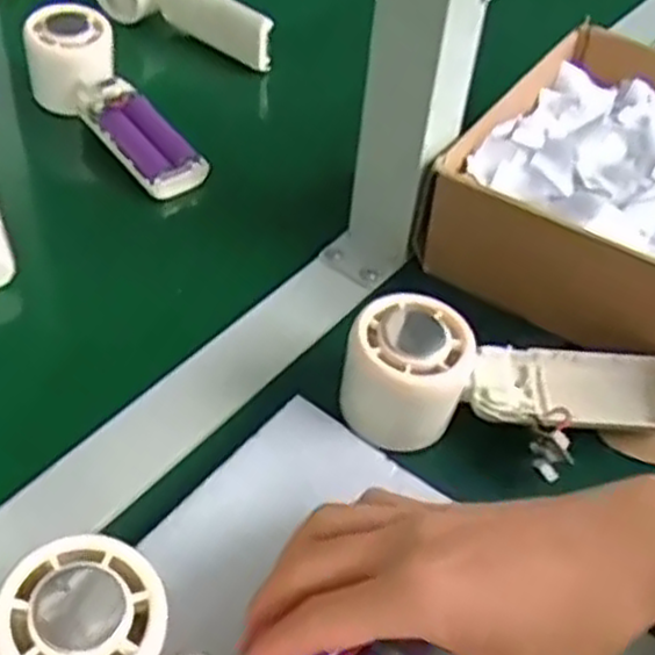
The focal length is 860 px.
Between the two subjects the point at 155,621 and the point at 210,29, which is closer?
the point at 155,621

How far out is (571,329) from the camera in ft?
1.518

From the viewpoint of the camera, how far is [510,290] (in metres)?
0.469

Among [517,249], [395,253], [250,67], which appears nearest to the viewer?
[517,249]

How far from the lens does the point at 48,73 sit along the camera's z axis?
570 millimetres

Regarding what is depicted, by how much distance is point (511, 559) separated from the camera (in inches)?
11.24

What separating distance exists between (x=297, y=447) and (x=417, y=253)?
0.494 feet

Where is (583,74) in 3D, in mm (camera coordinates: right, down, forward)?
(163, -161, 547)

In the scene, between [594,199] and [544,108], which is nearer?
[594,199]

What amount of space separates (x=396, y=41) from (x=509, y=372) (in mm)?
171

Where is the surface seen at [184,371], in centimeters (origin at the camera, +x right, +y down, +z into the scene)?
(-7.3, 2.2, 43.7)

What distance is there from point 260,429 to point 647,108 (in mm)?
319

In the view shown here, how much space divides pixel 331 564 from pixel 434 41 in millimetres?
244

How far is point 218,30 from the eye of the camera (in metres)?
0.640

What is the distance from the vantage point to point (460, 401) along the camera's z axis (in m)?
0.412

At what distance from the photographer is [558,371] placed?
0.431 metres

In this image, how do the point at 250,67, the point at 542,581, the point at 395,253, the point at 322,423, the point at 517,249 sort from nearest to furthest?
the point at 542,581 → the point at 322,423 → the point at 517,249 → the point at 395,253 → the point at 250,67

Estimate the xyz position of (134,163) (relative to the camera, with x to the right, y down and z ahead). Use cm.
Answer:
(-12.1, -10.3, 53.4)

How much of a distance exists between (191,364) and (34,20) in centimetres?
28.7

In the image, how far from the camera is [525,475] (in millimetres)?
412

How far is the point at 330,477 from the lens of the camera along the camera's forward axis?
1.284 ft

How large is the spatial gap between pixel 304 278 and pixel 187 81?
0.281 meters

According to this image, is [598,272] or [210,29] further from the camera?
[210,29]
